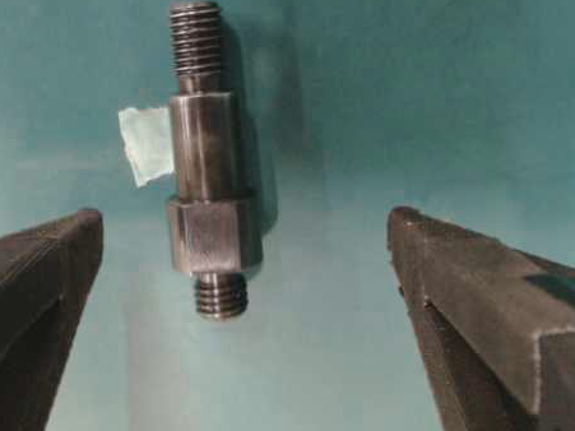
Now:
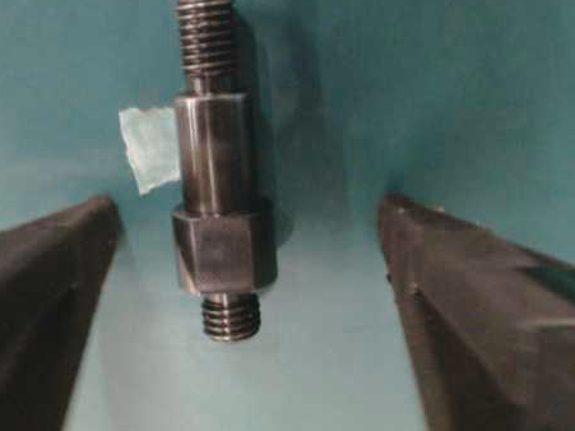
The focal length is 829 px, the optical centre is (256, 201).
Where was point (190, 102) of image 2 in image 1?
[182, 100]
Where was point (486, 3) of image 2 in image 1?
[450, 9]
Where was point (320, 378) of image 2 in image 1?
[304, 354]
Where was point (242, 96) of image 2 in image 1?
[229, 94]
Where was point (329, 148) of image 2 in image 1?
[310, 142]
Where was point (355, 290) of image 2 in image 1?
[335, 272]
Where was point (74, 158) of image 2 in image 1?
[78, 152]
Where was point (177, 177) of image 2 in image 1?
[171, 170]
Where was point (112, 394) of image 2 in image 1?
[113, 370]
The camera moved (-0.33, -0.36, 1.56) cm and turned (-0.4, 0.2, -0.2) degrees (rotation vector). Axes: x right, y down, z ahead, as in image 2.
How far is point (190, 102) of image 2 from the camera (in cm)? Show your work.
Match in image 1: (182, 100)
Lens distortion: small
Without the rotation = (182, 100) rotated by (0.4, -0.2, 0.2) degrees = (179, 94)
Disparity in x = 179 - 190 = -11 px
Pixels from centre = 179 - 256 = -77 px
Depth = (focal length × move right - pixels from centre × move ahead) / disparity = (829 × (-0.33) - (-77) × 1.56) / (-11) = (-273.57 - (-120.12)) / (-11) = -153.45 / (-11) = 13.9 cm
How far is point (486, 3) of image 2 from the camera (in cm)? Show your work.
Match in image 1: (450, 9)
Lens distortion: small
Without the rotation = (450, 9) rotated by (0.4, -0.2, 0.2) degrees = (448, 4)
Disparity in x = 448 - 486 = -38 px
Pixels from centre = 448 - 256 = 192 px
Depth = (focal length × move right - pixels from centre × move ahead) / disparity = (829 × (-0.33) - 192 × 1.56) / (-38) = (-273.57 - 299.52) / (-38) = -573.09 / (-38) = 15.1 cm
